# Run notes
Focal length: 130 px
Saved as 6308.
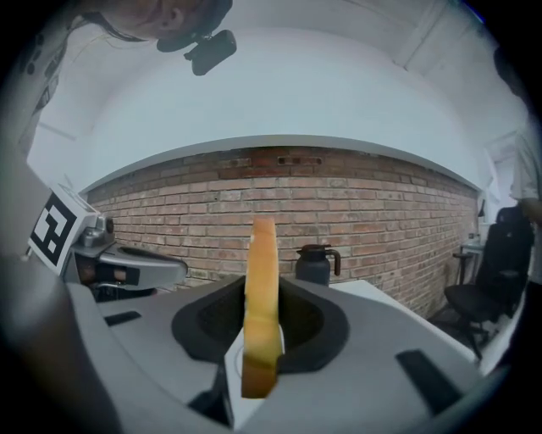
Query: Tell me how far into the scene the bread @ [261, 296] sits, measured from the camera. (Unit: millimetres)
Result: 74 mm
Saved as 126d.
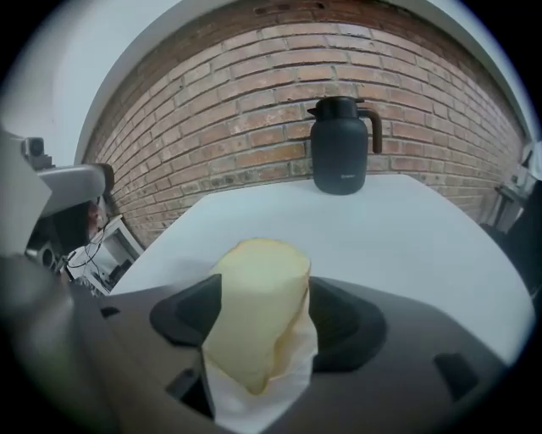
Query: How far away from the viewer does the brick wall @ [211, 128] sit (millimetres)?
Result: 357 mm
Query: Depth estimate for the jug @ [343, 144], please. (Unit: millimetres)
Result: 214 mm
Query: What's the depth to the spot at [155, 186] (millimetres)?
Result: 512 mm
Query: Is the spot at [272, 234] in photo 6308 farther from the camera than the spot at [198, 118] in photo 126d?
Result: nope
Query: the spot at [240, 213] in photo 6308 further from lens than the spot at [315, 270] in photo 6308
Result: yep
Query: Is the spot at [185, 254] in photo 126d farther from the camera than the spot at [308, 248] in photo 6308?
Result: nope
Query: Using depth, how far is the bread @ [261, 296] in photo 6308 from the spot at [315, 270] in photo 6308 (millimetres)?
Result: 410 mm
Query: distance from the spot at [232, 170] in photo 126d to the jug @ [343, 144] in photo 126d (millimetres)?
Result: 356 mm
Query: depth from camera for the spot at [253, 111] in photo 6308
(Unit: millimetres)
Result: 470 mm
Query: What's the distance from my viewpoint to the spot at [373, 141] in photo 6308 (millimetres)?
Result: 439 mm
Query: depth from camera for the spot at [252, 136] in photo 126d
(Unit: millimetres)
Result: 362 mm
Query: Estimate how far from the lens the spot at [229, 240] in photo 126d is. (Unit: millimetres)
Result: 233 mm
